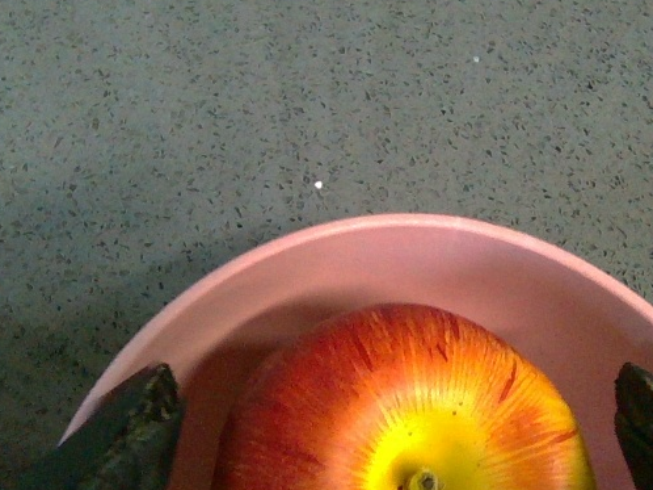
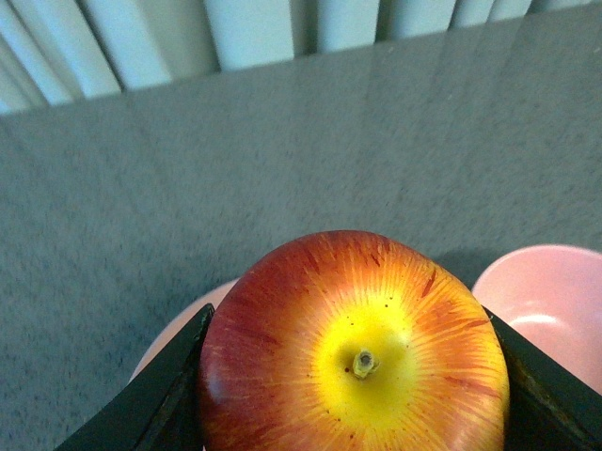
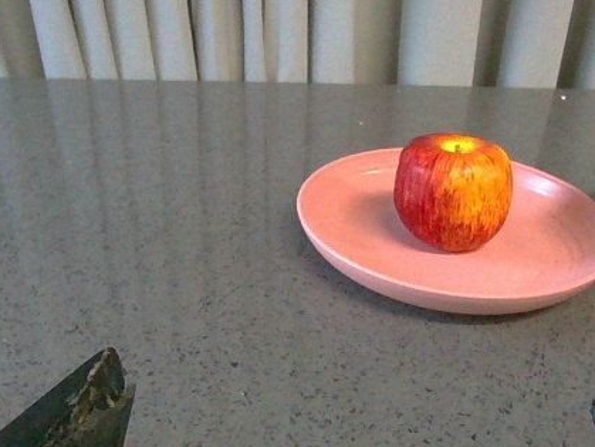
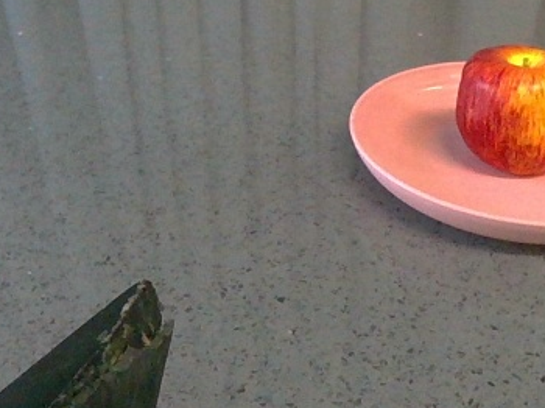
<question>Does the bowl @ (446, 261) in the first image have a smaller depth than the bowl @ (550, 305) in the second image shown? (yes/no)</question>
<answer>Yes.</answer>
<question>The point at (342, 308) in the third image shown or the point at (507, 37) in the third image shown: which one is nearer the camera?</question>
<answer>The point at (342, 308) in the third image shown.</answer>
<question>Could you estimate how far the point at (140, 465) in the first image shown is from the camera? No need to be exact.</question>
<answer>0.08 meters.</answer>
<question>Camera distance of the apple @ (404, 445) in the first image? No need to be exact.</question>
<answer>0.08 meters.</answer>
